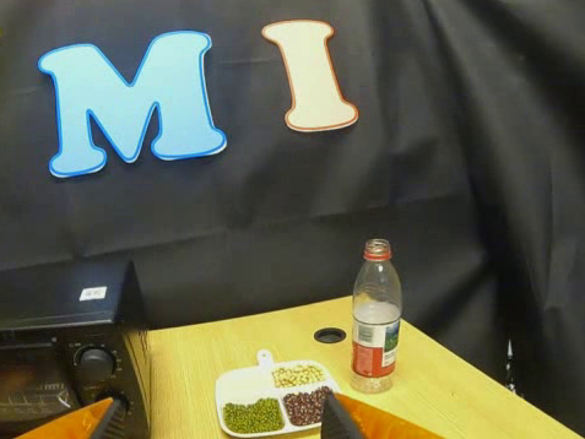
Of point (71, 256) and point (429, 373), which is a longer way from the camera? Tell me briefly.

When point (71, 256) and point (429, 373) are compared by camera distance, the farther is point (71, 256).

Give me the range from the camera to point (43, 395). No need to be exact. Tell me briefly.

In this image, the depth of point (43, 395) is roughly 303 mm.

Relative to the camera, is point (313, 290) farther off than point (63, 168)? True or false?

true

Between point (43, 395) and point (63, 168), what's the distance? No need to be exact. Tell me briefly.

Going straight from point (43, 395) to point (63, 168) covers 453 mm.

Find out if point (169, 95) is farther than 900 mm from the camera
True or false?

false

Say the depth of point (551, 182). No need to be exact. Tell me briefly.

The range from the camera to point (551, 182) is 680 mm.

